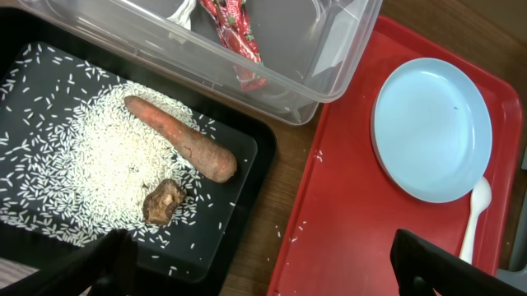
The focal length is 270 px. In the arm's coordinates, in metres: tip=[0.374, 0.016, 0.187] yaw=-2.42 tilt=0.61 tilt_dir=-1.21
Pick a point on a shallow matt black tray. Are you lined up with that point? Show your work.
Shallow matt black tray: at (226, 218)
Spot straight below the gripper: (219, 199)
Gap right in the image ≈ 0.008 m
Gap up in the image ≈ -0.021 m
Image right, in the arm's axes = (cos(yaw), sin(yaw)) = (cos(-2.42), sin(-2.42)) = (-0.751, -0.661)
Image up, in the arm's axes = (-sin(yaw), cos(yaw)) = (0.661, -0.751)
Move = gap right × image right + gap up × image up = 0.008 × (-0.751, -0.661) + (-0.021) × (0.661, -0.751) = (-0.020, 0.010) m
New position = tip + move = (0.374, 0.016) + (-0.020, 0.010) = (0.354, 0.026) m
Length of the move = √((-0.020)² + 0.010²) = 0.022 m
Lined up (within 0.02 m)? 0.022 ≥ 0.02, so no
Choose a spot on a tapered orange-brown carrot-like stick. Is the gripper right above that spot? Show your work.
Tapered orange-brown carrot-like stick: at (182, 141)
Spot straight below the gripper: (219, 199)
Gap right in the image ≈ -0.038 m
Gap up in the image ≈ 0.056 m
Image right, in the arm's axes = (cos(yaw), sin(yaw)) = (cos(-2.42), sin(-2.42)) = (-0.751, -0.661)
Image up, in the arm's axes = (-sin(yaw), cos(yaw)) = (0.661, -0.751)
Move = gap right × image right + gap up × image up = -0.038 × (-0.751, -0.661) + 0.056 × (0.661, -0.751) = (0.066, -0.017) m
New position = tip + move = (0.374, 0.016) + (0.066, -0.017) = (0.440, -0.001) m
Length of the move = √(0.066² + (-0.017)²) = 0.068 m
Lined up (within 0.02 m)? 0.068 ≥ 0.02, so no
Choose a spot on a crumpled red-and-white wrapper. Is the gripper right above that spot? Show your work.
Crumpled red-and-white wrapper: at (235, 37)
Spot straight below the gripper: (219, 199)
Gap right in the image ≈ 0.011 m
Gap up in the image ≈ 0.173 m
Image right, in the arm's axes = (cos(yaw), sin(yaw)) = (cos(-2.42), sin(-2.42)) = (-0.751, -0.661)
Image up, in the arm's axes = (-sin(yaw), cos(yaw)) = (0.661, -0.751)
Move = gap right × image right + gap up × image up = 0.011 × (-0.751, -0.661) + 0.173 × (0.661, -0.751) = (0.106, -0.137) m
New position = tip + move = (0.374, 0.016) + (0.106, -0.137) = (0.480, -0.121) m
Length of the move = √(0.106² + (-0.137)²) = 0.173 m
Lined up (within 0.02 m)? 0.173 ≥ 0.02, so no
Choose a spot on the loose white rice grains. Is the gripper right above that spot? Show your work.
Loose white rice grains: at (90, 156)
Spot straight below the gripper: (219, 199)
Gap right in the image ≈ -0.125 m
Gap up in the image ≈ 0.042 m
Image right, in the arm's axes = (cos(yaw), sin(yaw)) = (cos(-2.42), sin(-2.42)) = (-0.751, -0.661)
Image up, in the arm's axes = (-sin(yaw), cos(yaw)) = (0.661, -0.751)
Move = gap right × image right + gap up × image up = -0.125 × (-0.751, -0.661) + 0.042 × (0.661, -0.751) = (0.122, 0.051) m
New position = tip + move = (0.374, 0.016) + (0.122, 0.051) = (0.496, 0.067) m
Length of the move = √(0.122² + 0.051²) = 0.132 m
Lined up (within 0.02 m)? 0.132 ≥ 0.02, so no
